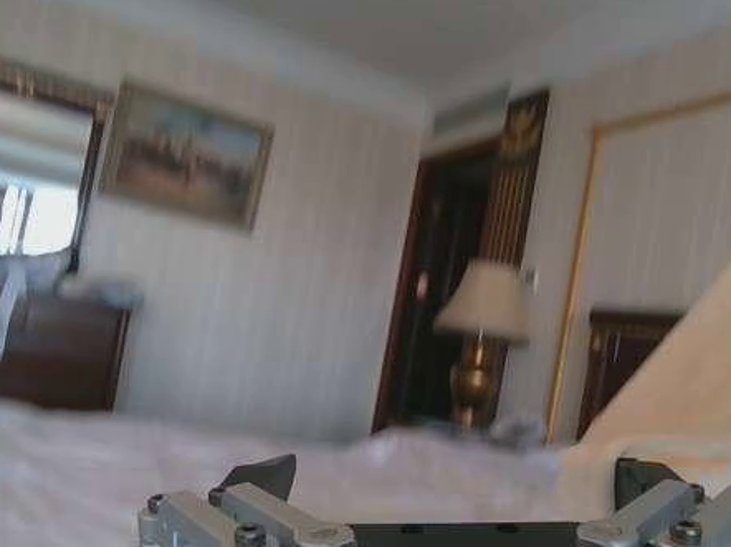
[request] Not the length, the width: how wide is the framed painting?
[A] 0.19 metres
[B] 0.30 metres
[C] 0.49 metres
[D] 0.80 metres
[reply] D
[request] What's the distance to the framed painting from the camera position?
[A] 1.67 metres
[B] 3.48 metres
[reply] B
